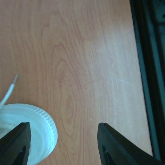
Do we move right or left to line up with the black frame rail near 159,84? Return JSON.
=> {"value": "right"}
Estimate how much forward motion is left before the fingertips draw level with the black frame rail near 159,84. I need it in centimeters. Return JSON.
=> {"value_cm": 14.2}
